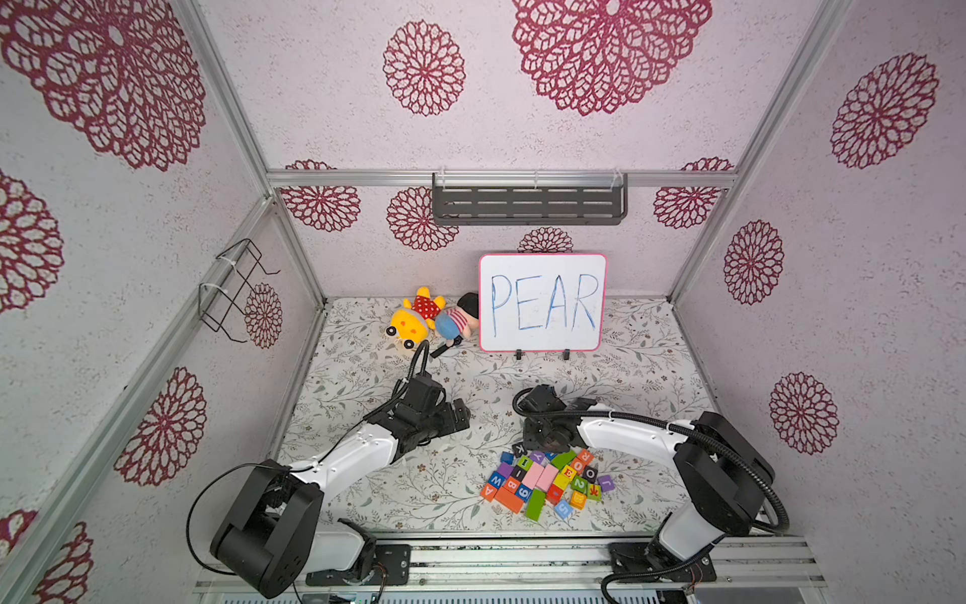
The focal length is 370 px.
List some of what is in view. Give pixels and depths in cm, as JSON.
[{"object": "yellow E block", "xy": [563, 479], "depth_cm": 84.6}, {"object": "orange A block", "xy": [488, 492], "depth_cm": 83.6}, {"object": "long orange block", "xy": [506, 498], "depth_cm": 83.4}, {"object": "green lower long block", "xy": [535, 504], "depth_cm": 83.2}, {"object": "aluminium base rail", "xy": [748, 562], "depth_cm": 77.1}, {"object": "orange R block", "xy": [584, 457], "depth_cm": 88.7}]
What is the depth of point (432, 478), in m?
0.87
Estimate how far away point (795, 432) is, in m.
0.81
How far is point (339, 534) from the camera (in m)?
0.60
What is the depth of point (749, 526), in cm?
44.3
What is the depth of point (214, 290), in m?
0.74
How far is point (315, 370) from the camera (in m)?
1.07
